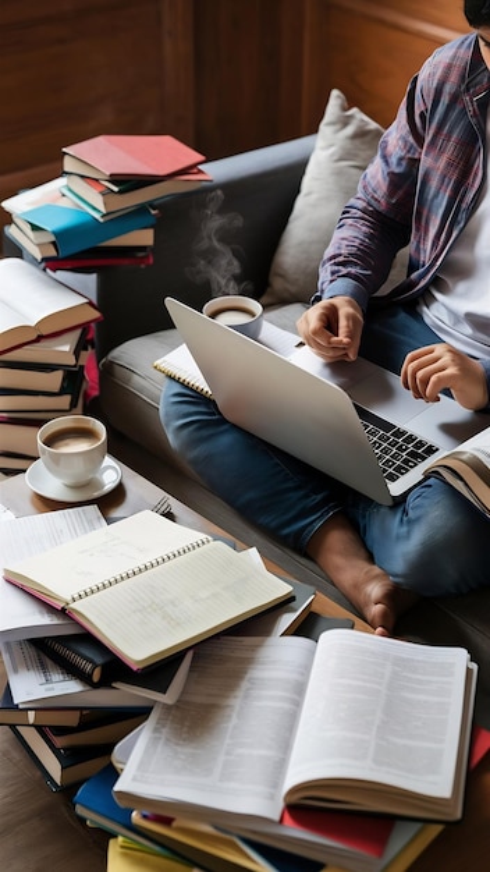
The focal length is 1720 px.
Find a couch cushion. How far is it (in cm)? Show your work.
Position in the image: (323, 201)
Endpoints: (290, 301), (357, 109)
Apparent span = √((357 - 290)² + (301 - 109)²) = 203 px
Actual span ≈ 37.3 cm
Distance = focal length × actual span / apparent span = 1720 × 37.3 / 203 = 316.0 cm
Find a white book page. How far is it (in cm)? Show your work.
Position in the image: (180, 601)
Endpoints: (82, 623), (283, 581)
Apparent span = √((283 - 82)² + (623 - 581)²) = 205 px
Actual span ≈ 26.2 cm
Distance = focal length × actual span / apparent span = 1720 × 26.2 / 205 = 219.8 cm
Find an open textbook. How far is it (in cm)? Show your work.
Position in the image: (309, 733)
Endpoints: (131, 755), (471, 711)
Apparent span = √((471 - 131)² + (755 - 711)²) = 343 px
Actual span ≈ 41.1 cm
Distance = focal length × actual span / apparent span = 1720 × 41.1 / 343 = 206.1 cm
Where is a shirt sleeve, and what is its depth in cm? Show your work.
Position in the image: (376, 211)
Endpoints: (343, 294), (418, 77)
Apparent span = √((418 - 343)² + (294 - 77)²) = 230 px
Actual span ≈ 37.9 cm
Distance = focal length × actual span / apparent span = 1720 × 37.9 / 230 = 283.4 cm
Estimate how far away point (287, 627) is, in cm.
222.8
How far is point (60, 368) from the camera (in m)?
2.948
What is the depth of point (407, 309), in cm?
286.5
